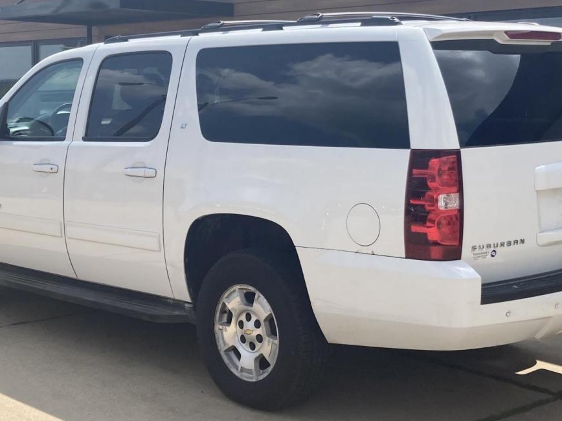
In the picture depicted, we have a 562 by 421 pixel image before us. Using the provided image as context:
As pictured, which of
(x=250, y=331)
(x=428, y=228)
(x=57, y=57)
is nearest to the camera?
(x=428, y=228)

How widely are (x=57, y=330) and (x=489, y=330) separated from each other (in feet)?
11.0

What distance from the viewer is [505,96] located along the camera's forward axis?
172 inches

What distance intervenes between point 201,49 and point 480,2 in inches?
187

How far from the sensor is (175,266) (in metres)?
5.10

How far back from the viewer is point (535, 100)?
14.8 feet

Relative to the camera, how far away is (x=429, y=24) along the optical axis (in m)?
4.40

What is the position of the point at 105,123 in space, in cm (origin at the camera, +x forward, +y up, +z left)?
(561, 53, 106)

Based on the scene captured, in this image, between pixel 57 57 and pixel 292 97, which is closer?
pixel 292 97

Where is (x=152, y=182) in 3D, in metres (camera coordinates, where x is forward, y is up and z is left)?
(5.16, 0.16, 0.72)

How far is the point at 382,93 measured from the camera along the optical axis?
427 centimetres

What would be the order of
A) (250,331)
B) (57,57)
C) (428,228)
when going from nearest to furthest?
1. (428,228)
2. (250,331)
3. (57,57)

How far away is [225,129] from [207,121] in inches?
6.0

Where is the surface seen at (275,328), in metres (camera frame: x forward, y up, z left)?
(4.65, -0.59, 0.03)

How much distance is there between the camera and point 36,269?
614cm

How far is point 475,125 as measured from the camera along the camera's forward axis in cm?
416

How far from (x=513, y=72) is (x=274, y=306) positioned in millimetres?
1633

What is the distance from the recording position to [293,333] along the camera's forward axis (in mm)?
4494

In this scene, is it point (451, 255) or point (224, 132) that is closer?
point (451, 255)

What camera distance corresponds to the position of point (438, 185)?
399 cm

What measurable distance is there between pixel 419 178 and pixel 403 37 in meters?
0.70

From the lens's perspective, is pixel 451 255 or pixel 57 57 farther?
pixel 57 57

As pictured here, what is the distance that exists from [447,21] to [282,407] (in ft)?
6.99
